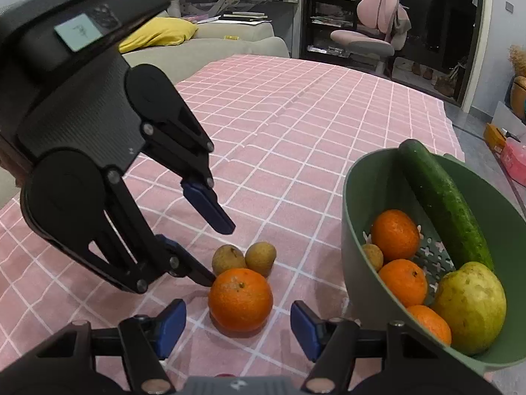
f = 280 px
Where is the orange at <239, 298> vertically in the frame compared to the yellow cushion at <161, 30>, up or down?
down
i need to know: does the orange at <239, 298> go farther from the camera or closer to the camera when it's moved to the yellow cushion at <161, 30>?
farther
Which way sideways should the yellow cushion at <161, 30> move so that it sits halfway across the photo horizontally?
right
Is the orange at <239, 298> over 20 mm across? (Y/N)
Y
